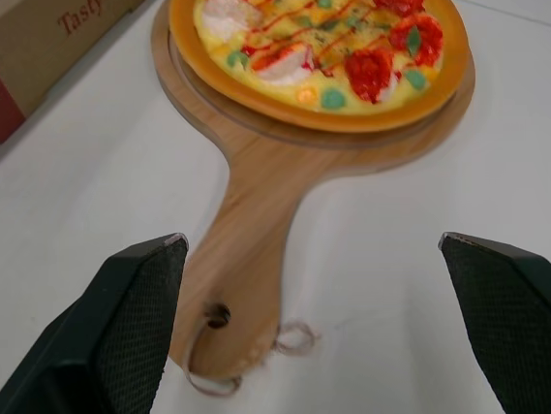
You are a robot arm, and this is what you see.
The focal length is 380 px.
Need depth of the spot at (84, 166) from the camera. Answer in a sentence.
Looking through the camera, the spot at (84, 166) is about 7.2 inches away.
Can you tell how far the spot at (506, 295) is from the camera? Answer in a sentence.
Looking through the camera, the spot at (506, 295) is about 2.9 inches away.
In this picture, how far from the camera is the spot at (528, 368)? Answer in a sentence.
The distance between the camera and the spot at (528, 368) comes out to 2.6 inches.
